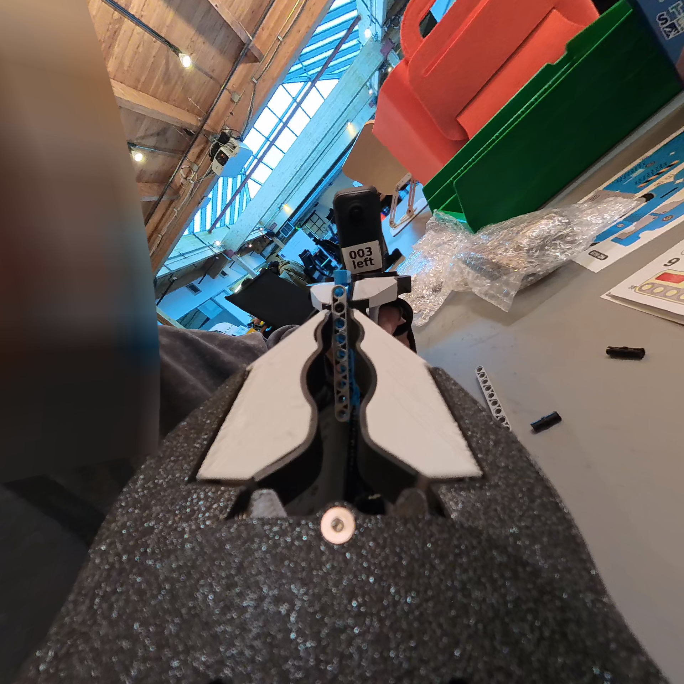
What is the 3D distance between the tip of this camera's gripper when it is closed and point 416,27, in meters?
0.598

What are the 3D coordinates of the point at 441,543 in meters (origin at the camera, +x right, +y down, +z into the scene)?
(0.017, 0.034, 0.049)

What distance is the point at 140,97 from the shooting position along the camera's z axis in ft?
10.351

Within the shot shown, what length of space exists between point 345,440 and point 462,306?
0.679ft

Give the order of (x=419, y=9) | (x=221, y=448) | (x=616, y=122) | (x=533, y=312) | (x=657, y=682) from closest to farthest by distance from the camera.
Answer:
(x=657, y=682) → (x=221, y=448) → (x=533, y=312) → (x=616, y=122) → (x=419, y=9)

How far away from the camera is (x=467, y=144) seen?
1.624 ft

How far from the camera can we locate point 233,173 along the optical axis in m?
4.505

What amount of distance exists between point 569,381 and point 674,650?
4.76 inches

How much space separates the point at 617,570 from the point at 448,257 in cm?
34.0

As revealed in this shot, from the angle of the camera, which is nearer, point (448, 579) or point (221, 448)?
point (448, 579)

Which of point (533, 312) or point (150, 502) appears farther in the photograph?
point (533, 312)

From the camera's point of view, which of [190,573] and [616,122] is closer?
[190,573]

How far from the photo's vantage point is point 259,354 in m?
0.437

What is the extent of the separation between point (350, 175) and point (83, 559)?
1237 mm

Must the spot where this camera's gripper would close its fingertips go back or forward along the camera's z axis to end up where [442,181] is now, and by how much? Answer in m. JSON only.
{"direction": "forward", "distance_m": 0.375}

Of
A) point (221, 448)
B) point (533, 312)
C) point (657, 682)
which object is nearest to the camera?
point (657, 682)

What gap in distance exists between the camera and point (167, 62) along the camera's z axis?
126.48 inches

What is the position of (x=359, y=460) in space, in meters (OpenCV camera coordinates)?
(0.005, 0.033, 0.080)

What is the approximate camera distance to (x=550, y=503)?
58 mm

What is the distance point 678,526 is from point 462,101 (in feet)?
2.008

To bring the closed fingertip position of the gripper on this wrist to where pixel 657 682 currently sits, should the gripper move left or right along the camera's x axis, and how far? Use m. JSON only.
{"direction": "right", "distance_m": 0.044}

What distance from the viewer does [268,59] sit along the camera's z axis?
3892 millimetres

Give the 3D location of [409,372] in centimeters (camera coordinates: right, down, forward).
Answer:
(2.2, 1.0, 9.4)

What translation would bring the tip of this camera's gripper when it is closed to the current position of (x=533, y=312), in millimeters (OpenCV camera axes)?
(165, -10, 93)

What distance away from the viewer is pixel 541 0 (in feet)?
1.416

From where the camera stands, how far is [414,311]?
387mm

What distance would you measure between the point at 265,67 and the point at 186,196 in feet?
6.922
